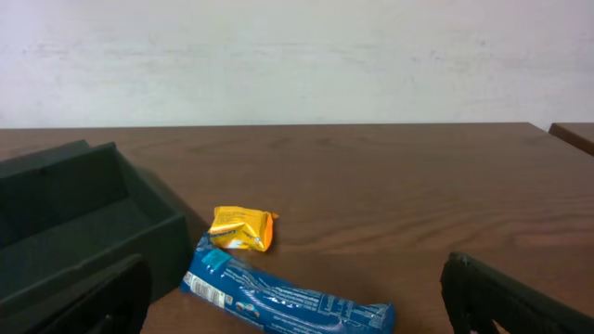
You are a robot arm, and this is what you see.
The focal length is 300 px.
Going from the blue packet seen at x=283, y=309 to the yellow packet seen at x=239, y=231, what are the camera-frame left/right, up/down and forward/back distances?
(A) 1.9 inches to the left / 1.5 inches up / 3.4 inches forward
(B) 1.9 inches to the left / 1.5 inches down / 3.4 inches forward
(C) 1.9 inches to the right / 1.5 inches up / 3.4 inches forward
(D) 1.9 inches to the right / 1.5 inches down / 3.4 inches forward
(A) 1.9 inches to the left / 1.5 inches up / 3.4 inches forward
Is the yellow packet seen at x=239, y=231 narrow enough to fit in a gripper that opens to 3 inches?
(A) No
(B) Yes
(B) Yes
